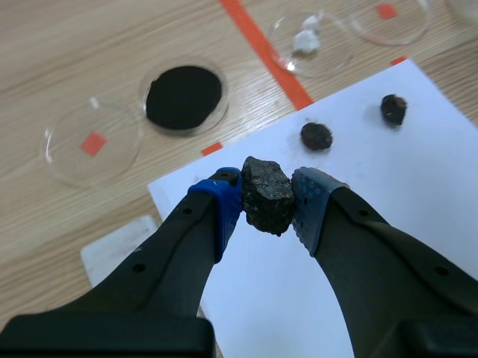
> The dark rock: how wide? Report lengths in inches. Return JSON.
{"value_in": 1.0}
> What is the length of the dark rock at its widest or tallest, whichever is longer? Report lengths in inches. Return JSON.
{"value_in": 1.4}
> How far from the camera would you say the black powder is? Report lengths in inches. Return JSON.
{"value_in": 11.7}
